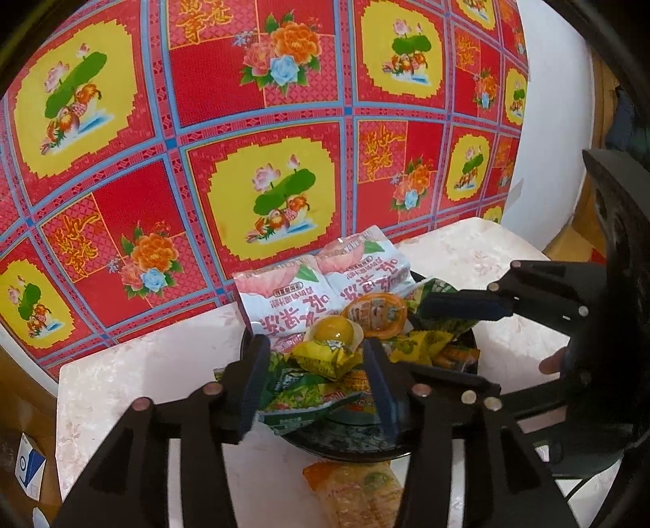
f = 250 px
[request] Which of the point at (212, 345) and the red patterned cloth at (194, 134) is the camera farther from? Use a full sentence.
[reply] Comparing the point at (212, 345) with the red patterned cloth at (194, 134), the object at greater depth is the point at (212, 345).
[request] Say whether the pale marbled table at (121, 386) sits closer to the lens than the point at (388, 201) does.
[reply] Yes
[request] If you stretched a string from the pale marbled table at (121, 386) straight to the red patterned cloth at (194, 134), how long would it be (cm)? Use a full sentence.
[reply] The Euclidean distance from the pale marbled table at (121, 386) to the red patterned cloth at (194, 134) measures 21.6 cm.
